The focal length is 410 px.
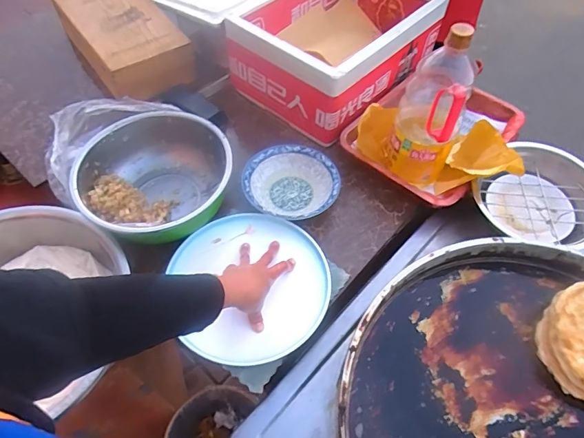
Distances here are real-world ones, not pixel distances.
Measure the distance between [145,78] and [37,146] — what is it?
25.3cm

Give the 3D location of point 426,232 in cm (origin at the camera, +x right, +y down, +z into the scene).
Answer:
(25.4, 2.5, 77.2)

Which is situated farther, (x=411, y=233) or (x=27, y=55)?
(x=27, y=55)

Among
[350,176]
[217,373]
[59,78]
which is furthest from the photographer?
[217,373]

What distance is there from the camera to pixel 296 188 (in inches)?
30.93

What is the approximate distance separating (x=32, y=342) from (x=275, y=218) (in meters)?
0.47

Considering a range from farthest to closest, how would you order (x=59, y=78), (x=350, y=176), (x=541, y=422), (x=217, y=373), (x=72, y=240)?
1. (x=217, y=373)
2. (x=59, y=78)
3. (x=350, y=176)
4. (x=72, y=240)
5. (x=541, y=422)

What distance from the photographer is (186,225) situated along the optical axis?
2.159 feet

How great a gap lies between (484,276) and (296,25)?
0.71 m

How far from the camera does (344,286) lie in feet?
2.24

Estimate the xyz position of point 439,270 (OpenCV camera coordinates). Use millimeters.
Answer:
(247, 87, 684)

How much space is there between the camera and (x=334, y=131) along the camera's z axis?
0.85m

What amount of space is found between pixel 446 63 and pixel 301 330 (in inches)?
18.27

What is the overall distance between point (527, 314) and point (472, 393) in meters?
0.16

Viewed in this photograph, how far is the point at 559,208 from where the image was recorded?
75.6cm

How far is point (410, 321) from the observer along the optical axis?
64.2 centimetres

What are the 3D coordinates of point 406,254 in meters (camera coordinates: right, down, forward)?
(0.210, 0.065, 0.749)

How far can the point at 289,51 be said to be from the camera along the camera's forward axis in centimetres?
76.2

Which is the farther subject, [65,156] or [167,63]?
[167,63]

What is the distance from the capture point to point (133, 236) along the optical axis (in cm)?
63.7

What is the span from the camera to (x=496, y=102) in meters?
0.90

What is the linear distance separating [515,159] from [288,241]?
42.4 centimetres

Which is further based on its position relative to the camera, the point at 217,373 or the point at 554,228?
the point at 217,373
